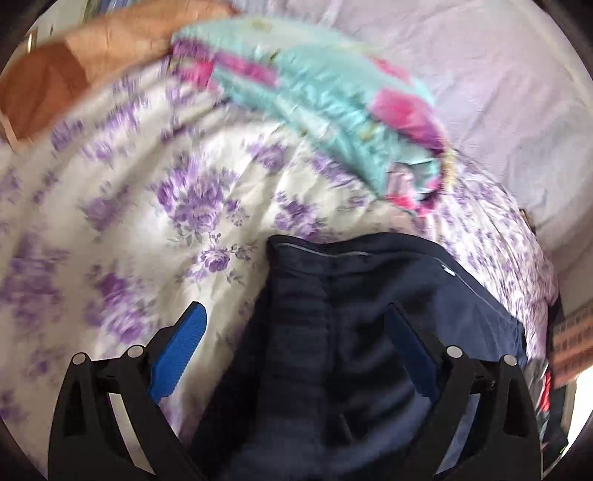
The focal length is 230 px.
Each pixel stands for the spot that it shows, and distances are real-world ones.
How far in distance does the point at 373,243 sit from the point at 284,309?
0.103 m

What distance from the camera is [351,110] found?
0.723 ft

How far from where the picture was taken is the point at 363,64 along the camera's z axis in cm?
23.2

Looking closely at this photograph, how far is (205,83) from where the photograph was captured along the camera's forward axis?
0.228 metres

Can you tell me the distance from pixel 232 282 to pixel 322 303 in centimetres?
6.2

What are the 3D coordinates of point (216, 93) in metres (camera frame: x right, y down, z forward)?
(-0.099, -0.192, 0.235)

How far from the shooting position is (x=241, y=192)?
0.591 ft

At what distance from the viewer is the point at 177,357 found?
74 mm

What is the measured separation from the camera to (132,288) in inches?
4.30

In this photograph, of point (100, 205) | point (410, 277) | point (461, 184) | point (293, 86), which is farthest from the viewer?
point (461, 184)

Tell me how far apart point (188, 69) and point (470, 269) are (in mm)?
560

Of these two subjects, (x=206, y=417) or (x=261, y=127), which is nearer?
(x=206, y=417)

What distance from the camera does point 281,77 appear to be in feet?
0.697

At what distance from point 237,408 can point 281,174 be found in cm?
19.1

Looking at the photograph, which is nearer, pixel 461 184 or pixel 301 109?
pixel 301 109

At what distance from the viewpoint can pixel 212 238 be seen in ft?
0.503

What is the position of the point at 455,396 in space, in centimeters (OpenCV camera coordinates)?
(4.6, 4.4, 4.2)

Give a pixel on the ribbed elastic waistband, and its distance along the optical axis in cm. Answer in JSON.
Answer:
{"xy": [297, 318], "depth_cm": 13.9}
